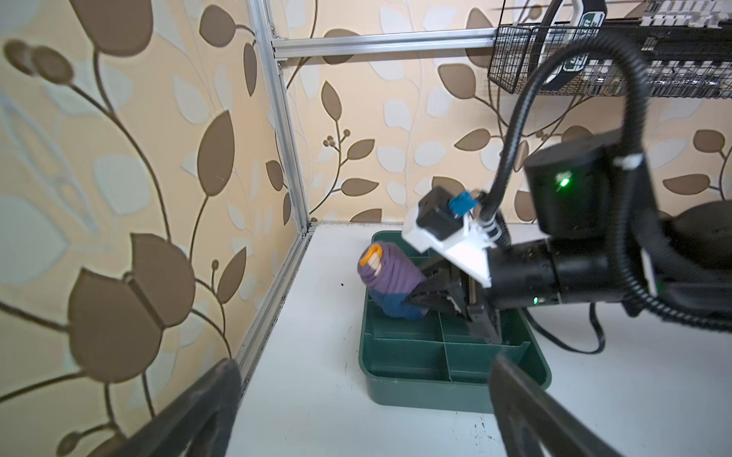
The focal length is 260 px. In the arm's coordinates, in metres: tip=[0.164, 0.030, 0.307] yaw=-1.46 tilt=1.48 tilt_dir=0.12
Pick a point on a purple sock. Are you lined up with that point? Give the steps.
Purple sock: pixel (389, 273)
Going straight down, the gripper lands: below the picture
Offset right in the picture ≈ 0.026 m
Offset up in the picture ≈ 0.153 m
Picture right, in the arm's axes = (cos(yaw), sin(yaw)) = (cos(-1.46), sin(-1.46)) = (0.111, -0.994)
Picture up, in the arm's axes = (-sin(yaw), cos(yaw)) = (0.994, 0.111)
Move = offset right * picture right + offset up * picture up = 0.026 * (0.111, -0.994) + 0.153 * (0.994, 0.111) = (0.155, -0.009) m
Target = tip + move = (0.164, 0.030) + (0.155, -0.009) = (0.319, 0.021) m
Length of the move = sqrt(0.155^2 + (-0.009)^2) = 0.155 m
Lined up (within 0.02 m)? 0.155 >= 0.02, so no
